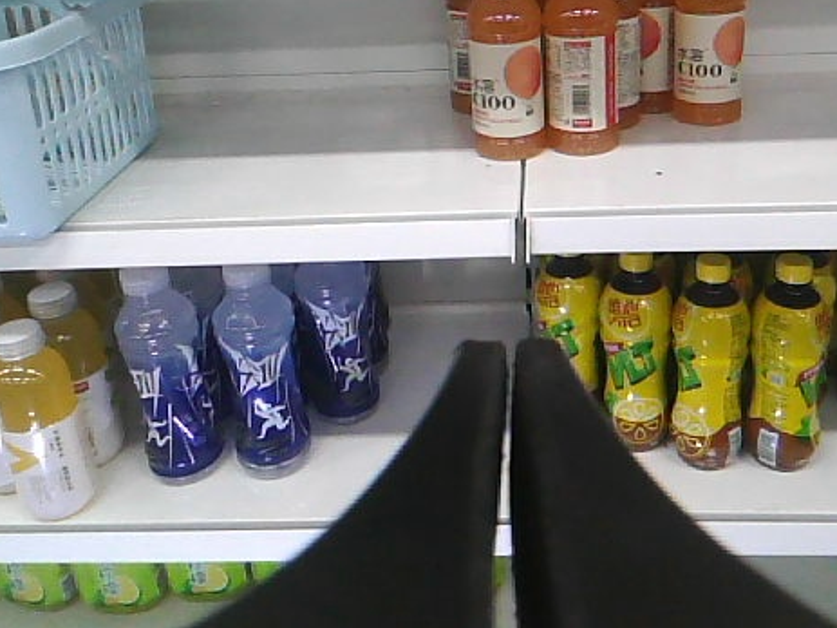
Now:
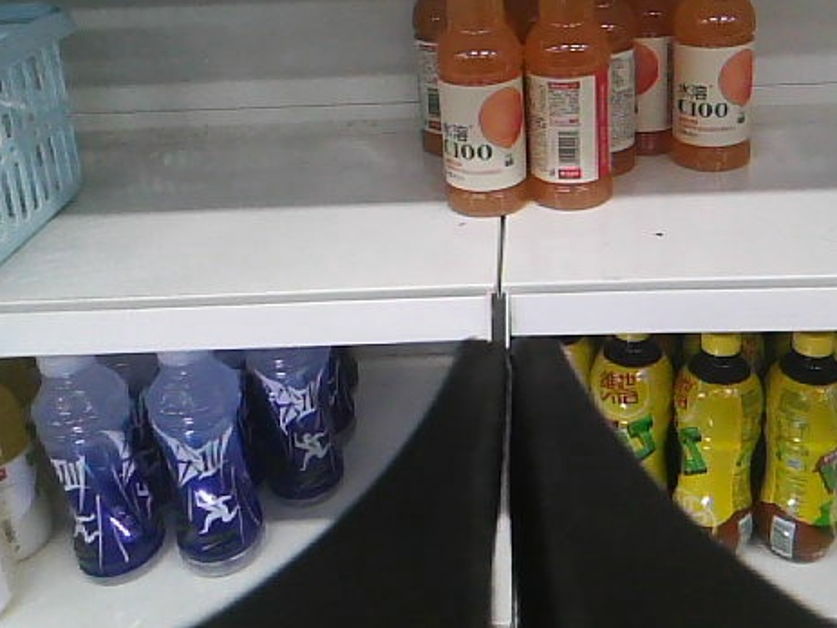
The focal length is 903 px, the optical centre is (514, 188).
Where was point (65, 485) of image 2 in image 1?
[142, 394]
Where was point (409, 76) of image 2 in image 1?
[440, 46]
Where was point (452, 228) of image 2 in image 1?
[480, 169]
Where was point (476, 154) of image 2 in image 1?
[501, 105]
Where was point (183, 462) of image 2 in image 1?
[244, 373]
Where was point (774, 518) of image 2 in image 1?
[760, 431]
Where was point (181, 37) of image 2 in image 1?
[238, 10]
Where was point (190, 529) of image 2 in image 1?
[249, 435]
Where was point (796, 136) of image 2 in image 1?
[785, 98]
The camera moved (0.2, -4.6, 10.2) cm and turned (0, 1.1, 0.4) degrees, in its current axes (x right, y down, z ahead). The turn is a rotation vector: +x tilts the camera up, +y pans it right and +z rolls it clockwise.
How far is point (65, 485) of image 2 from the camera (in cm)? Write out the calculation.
Same point in image 1: (142, 394)
Lens distortion: small
With the camera's turn undone = (142, 394) rotated by (0, -1.1, -0.4) degrees = (123, 398)
Shift in y = 398 − 485 = -87 px
Pixels from centre = 398 − 188 = 210 px
Depth = (focal length × move down − pixels from centre × move ahead) / shift = (903 × (-4.6) − 210 × 10.2) / (-87) = (-4153.8 − 2142) / (-87) = -6295.8 / (-87) = 72.4 cm
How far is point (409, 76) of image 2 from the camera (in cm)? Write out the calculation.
Same point in image 1: (440, 46)
Lens distortion: small
With the camera's turn undone = (440, 46) rotated by (0, -1.1, -0.4) degrees = (422, 46)
Shift in y = 46 − 76 = -30 px
Pixels from centre = 46 − 188 = -142 px
Depth = (focal length × move down − pixels from centre × move ahead) / shift = (903 × (-4.6) − (-142) × 10.2) / (-30) = (-4153.8 − (-1448.4)) / (-30) = -2705.4 / (-30) = 90.2 cm
